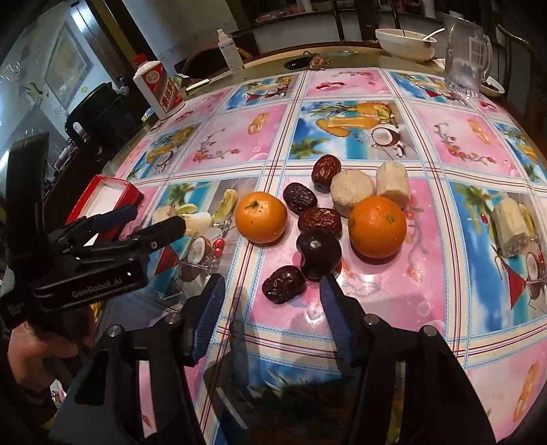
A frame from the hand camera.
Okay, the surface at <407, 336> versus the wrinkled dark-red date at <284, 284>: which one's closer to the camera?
That's the surface at <407, 336>.

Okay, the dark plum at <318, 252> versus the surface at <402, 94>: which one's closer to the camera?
That's the dark plum at <318, 252>.

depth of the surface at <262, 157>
20.7cm or so.

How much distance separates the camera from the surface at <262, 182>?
The camera is 18.7cm from the surface at <262, 182>.

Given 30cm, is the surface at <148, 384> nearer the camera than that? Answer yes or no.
yes

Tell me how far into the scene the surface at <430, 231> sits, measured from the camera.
It's about 11.7cm away.

